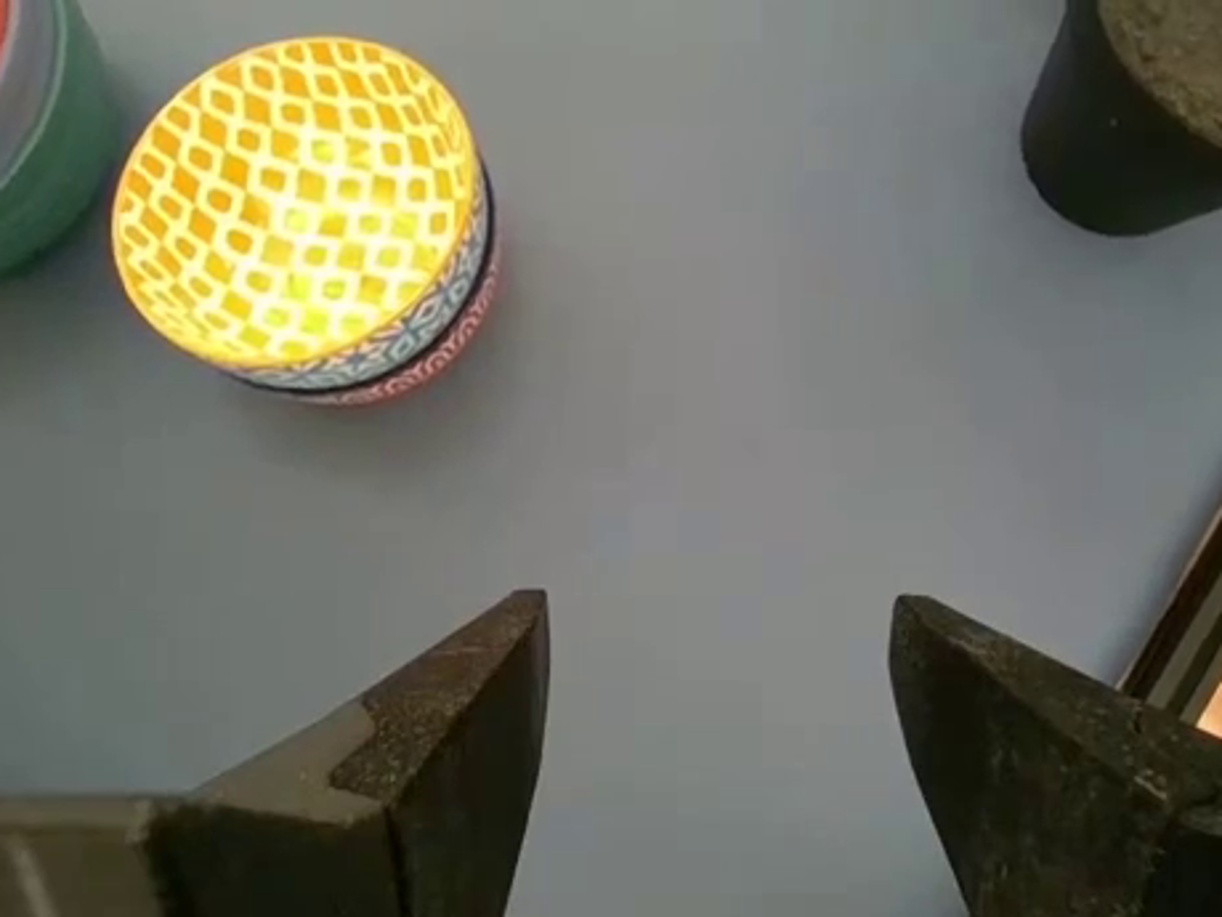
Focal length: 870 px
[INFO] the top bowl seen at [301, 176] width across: 11.9 centimetres
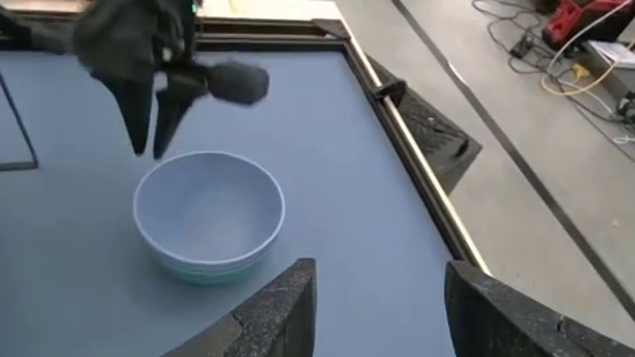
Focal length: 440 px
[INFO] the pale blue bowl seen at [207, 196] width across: 15.4 centimetres
